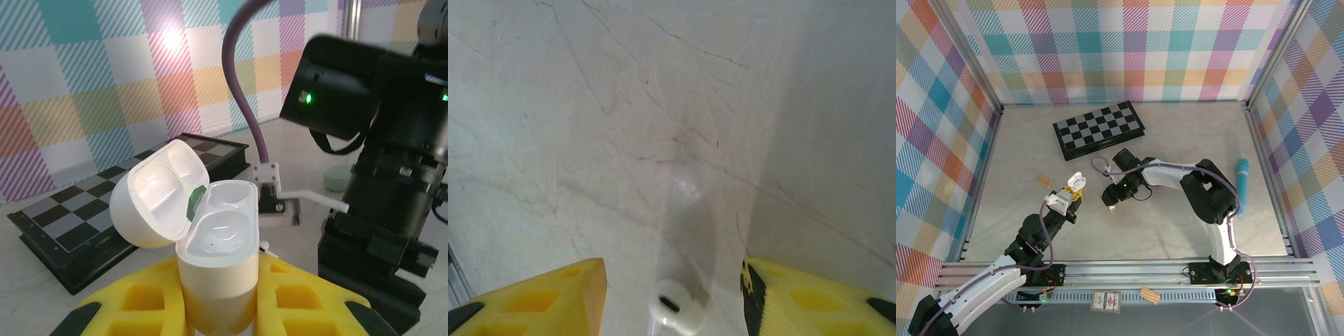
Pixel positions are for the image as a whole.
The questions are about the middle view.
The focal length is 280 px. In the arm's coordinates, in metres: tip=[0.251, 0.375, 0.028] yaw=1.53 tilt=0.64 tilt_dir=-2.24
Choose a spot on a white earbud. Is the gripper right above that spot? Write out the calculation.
White earbud: at (672, 311)
Spot straight below the gripper: (692, 256)
Gap right in the picture ≈ -0.011 m
Gap up in the picture ≈ -0.026 m
Picture right, in the arm's axes = (cos(yaw), sin(yaw)) = (cos(1.53), sin(1.53)) = (0.041, 0.999)
Picture up, in the arm's axes = (-sin(yaw), cos(yaw)) = (-0.999, 0.041)
Move = gap right × picture right + gap up × picture up = -0.011 × (0.041, 0.999) + (-0.026) × (-0.999, 0.041) = (0.026, -0.012) m
Goal = tip + move = (0.251, 0.375) + (0.026, -0.012) = (0.277, 0.363) m
Distance to move = √(0.026² + (-0.012)²) = 0.029 m
Lined up (within 0.02 m)? 0.029 ≥ 0.02, so no
